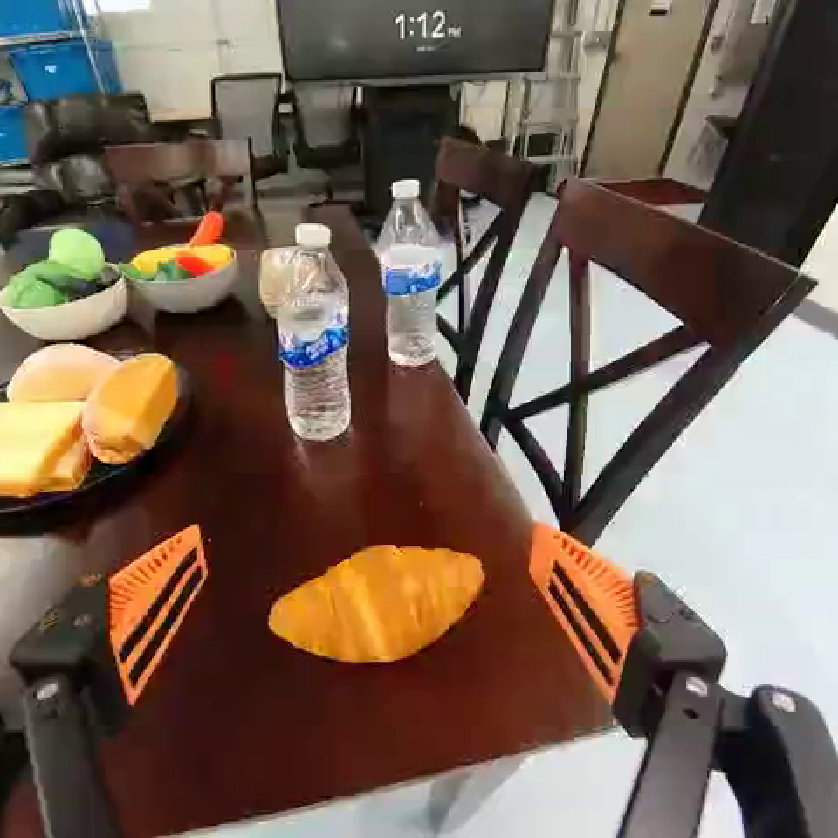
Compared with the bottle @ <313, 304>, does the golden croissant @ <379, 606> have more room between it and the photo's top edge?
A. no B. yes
B
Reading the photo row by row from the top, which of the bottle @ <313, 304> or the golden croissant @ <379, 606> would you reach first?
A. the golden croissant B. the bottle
B
